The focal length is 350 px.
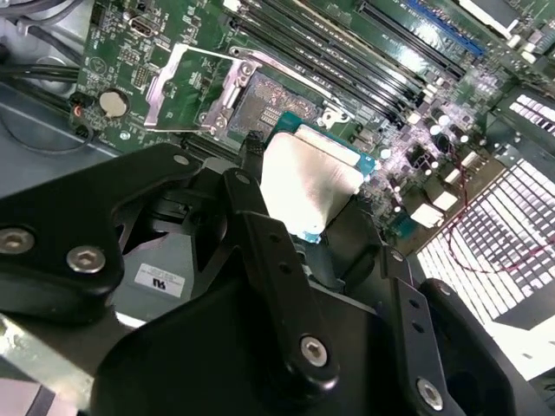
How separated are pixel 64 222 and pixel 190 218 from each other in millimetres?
43

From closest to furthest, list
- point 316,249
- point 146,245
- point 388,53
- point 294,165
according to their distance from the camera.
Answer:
1. point 146,245
2. point 294,165
3. point 388,53
4. point 316,249

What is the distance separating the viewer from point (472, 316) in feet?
0.336

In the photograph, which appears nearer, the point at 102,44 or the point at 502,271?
the point at 502,271

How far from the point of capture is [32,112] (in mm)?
272

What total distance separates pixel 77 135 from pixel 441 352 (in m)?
0.293

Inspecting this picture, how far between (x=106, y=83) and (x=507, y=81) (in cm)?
29.8

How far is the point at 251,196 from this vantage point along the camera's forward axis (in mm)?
102

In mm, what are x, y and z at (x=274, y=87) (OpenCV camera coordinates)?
(-1, -88, 253)

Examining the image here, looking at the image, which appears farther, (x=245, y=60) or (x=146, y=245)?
(x=245, y=60)

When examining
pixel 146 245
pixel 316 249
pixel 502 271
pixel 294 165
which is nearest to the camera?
pixel 146 245

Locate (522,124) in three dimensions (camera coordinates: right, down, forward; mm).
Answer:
(176, -58, 243)

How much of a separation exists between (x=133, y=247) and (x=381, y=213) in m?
0.264

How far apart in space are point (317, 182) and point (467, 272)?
0.165 metres

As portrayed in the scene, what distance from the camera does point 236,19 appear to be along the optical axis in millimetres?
224

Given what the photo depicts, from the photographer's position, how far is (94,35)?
0.784 feet

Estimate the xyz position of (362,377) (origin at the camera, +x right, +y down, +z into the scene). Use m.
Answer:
(0.017, 0.035, 0.069)

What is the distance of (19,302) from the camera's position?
5.5 cm

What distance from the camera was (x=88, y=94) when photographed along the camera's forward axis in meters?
0.263

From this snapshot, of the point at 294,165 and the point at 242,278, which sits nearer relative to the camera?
the point at 242,278

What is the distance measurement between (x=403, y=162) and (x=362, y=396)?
254 millimetres

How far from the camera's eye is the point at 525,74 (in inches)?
7.94

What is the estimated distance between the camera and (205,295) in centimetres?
7.2
